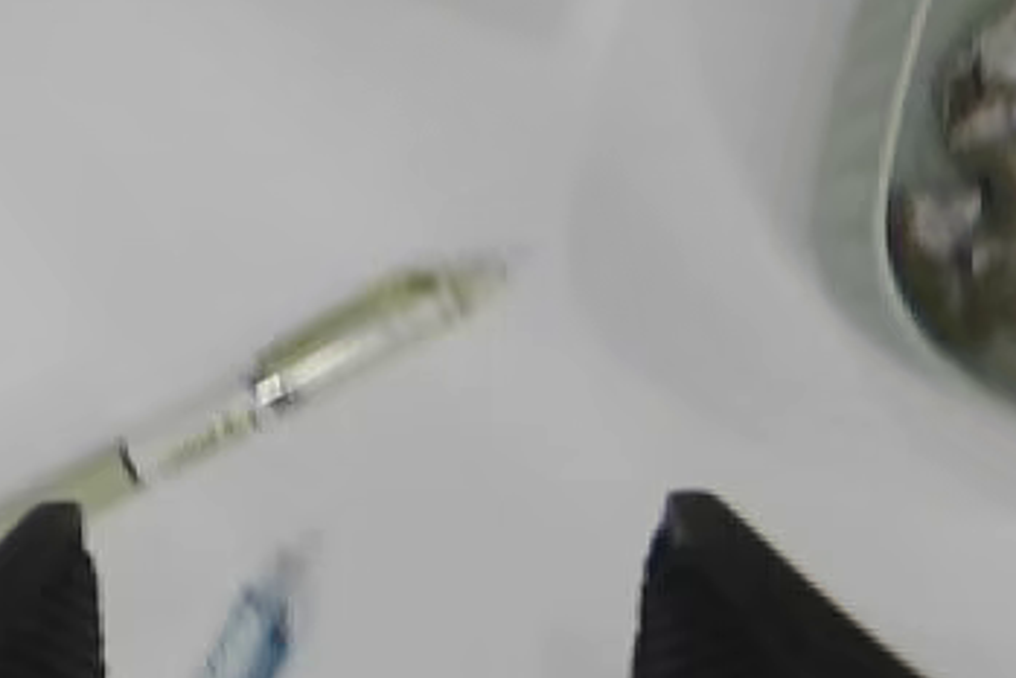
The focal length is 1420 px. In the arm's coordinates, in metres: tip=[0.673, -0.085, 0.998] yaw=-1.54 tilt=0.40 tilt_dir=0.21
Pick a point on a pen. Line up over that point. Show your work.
Pen: at (409, 306)
Spot straight below the gripper: (408, 318)
Offset right in the picture ≈ 0.000 m
Offset up in the picture ≈ 0.003 m
Picture right, in the arm's axes = (cos(yaw), sin(yaw)) = (cos(-1.54), sin(-1.54)) = (0.031, -1.000)
Picture up, in the arm's axes = (-sin(yaw), cos(yaw)) = (1.000, 0.031)
Move = offset right × picture right + offset up × picture up = 0.000 × (0.031, -1.000) + 0.003 × (1.000, 0.031) = (0.003, 0.000) m
Goal = tip + move = (0.673, -0.085) + (0.003, 0.000) = (0.676, -0.085) m
Distance to move = √(0.003² + 0.000²) = 0.003 m
Lined up already (within 0.02 m)? 0.003 < 0.02, so yes
